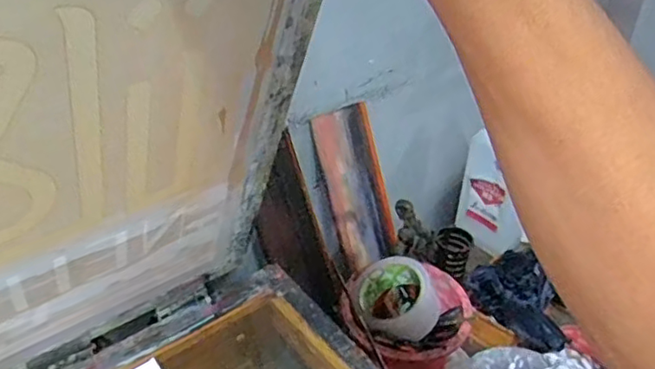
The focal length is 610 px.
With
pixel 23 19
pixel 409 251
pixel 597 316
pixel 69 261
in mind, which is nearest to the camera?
pixel 597 316

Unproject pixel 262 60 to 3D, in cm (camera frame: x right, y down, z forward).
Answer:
(-4.5, -8.7, 42.7)

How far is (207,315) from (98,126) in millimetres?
339

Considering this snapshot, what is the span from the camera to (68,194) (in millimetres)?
411

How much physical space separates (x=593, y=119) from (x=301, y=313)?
0.52 m

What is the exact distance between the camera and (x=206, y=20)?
362mm

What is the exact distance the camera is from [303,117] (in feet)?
2.67

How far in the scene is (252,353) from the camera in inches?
30.57

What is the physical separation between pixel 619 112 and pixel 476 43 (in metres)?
0.05

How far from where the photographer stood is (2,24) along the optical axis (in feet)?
0.94

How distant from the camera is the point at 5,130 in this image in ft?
1.09

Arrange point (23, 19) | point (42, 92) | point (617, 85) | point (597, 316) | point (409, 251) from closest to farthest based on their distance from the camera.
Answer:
point (617, 85), point (597, 316), point (23, 19), point (42, 92), point (409, 251)

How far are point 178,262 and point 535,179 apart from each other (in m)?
0.44

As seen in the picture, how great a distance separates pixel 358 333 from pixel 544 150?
519 mm

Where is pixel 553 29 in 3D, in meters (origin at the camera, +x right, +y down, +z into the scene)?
(0.071, -0.049, 0.193)

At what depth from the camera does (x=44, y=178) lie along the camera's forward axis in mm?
385

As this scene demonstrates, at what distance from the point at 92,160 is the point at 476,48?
282mm

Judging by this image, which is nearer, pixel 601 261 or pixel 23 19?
pixel 601 261

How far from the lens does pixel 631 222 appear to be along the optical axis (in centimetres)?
20.6

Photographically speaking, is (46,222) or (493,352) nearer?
(46,222)

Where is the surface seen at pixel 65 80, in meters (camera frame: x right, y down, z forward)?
(-0.142, -0.056, 0.331)

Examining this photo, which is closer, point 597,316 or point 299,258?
point 597,316

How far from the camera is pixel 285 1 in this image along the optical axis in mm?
393
